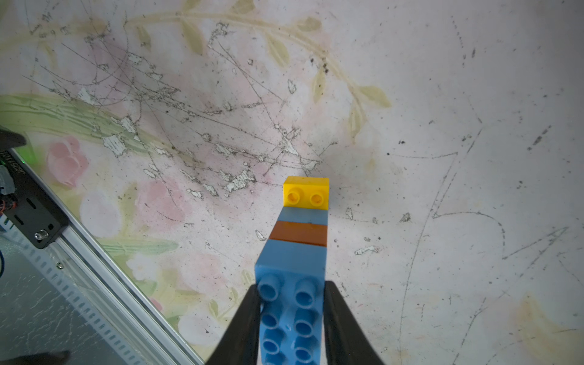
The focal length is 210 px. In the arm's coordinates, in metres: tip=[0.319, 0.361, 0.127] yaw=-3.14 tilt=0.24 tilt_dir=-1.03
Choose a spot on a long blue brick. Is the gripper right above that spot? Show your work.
Long blue brick: at (290, 265)
Going straight down, the gripper lands at: (290, 296)
Gap right in the image ≈ 0.000 m
Gap up in the image ≈ 0.018 m
Image right, in the arm's axes = (cos(yaw), sin(yaw)) = (cos(-3.14), sin(-3.14)) = (-1.000, -0.002)
Image up, in the arm's axes = (-sin(yaw), cos(yaw)) = (0.002, -1.000)
Move = gap right * image right + gap up * image up = 0.000 * (-1.000, -0.002) + 0.018 * (0.002, -1.000) = (0.000, -0.018) m
New position = tip + move = (0.319, 0.361) + (0.000, -0.018) = (0.319, 0.343) m
Length of the move = sqrt(0.000^2 + (-0.018)^2) = 0.018 m
Lined up (within 0.02 m)? 0.018 < 0.02, so yes
